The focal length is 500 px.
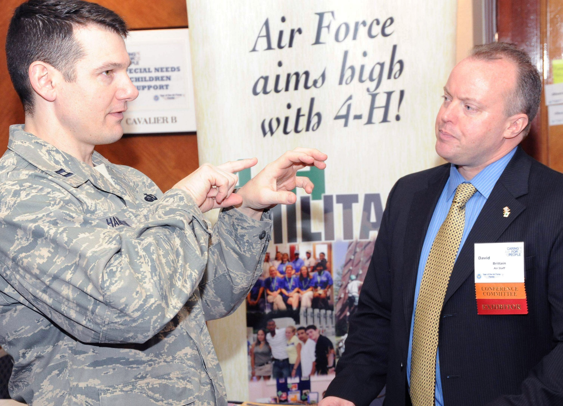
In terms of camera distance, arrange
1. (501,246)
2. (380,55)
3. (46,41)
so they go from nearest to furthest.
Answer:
1. (46,41)
2. (501,246)
3. (380,55)

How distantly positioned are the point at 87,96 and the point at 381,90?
4.92ft

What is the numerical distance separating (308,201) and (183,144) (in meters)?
1.21

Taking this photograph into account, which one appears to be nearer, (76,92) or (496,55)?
(76,92)

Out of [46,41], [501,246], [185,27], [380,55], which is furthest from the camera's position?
[185,27]

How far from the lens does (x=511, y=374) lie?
1.54 m

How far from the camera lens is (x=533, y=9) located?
301 cm

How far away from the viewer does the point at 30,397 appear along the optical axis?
1.27 m

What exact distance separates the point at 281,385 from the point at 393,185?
1.19m

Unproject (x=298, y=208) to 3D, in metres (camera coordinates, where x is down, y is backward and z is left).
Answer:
(0.03, -2.49, -0.08)

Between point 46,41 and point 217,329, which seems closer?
point 46,41

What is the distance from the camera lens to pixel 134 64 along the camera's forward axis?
3199mm

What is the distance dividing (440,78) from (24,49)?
5.78 ft

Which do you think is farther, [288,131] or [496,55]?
[288,131]

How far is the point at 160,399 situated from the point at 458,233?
105 centimetres

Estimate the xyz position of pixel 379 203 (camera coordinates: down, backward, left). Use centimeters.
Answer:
(0, -246, -48)

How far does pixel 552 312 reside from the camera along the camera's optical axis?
4.94 feet

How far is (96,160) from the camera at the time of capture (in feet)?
5.06

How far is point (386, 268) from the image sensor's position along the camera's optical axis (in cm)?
190

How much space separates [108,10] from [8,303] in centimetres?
79

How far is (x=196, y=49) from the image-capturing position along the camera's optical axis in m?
2.40

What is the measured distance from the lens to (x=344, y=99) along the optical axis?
2434mm

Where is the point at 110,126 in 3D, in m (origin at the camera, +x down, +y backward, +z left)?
(-0.21, -1.38, 0.47)
